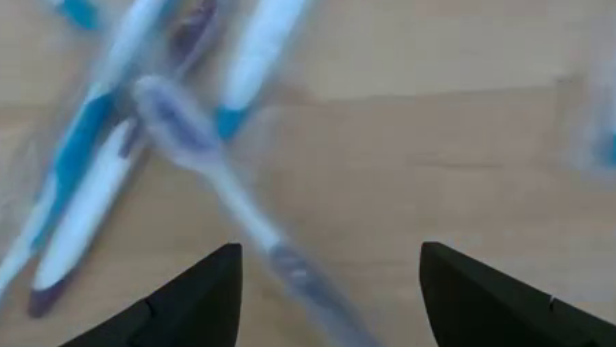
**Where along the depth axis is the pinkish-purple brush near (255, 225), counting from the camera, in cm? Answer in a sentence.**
The range from the camera to the pinkish-purple brush near (255, 225) is 16cm.

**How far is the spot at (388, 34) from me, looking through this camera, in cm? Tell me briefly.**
The spot at (388, 34) appears at a camera distance of 16cm.

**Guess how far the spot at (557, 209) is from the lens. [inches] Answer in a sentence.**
The z-distance from the camera to the spot at (557, 209) is 7in.

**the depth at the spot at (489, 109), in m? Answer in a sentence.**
From where the picture was taken, the spot at (489, 109) is about 0.17m away.

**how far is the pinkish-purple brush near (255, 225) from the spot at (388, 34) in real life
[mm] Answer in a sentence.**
A straight line from the spot at (388, 34) to the pinkish-purple brush near (255, 225) would be 85mm long.

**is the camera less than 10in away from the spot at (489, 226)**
Yes.

